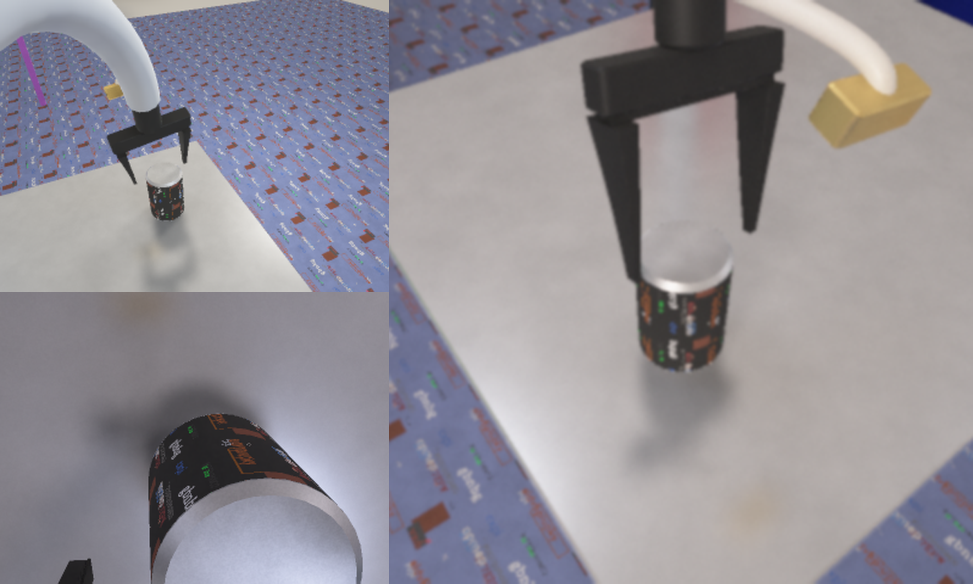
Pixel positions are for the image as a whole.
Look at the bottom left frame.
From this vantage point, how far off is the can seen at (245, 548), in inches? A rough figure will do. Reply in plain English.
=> Measured from the camera, the can seen at (245, 548) is 6 in away.
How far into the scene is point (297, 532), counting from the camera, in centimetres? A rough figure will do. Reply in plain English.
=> Measured from the camera, point (297, 532) is 16 cm away.
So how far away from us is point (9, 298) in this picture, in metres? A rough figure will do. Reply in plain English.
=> Along the camera's viewing axis, point (9, 298) is 0.23 m out.
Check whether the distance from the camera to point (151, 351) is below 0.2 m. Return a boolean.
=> False
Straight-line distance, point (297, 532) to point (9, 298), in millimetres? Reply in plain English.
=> The 3D distance between point (297, 532) and point (9, 298) comes to 172 mm.
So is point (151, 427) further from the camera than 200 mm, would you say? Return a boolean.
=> True
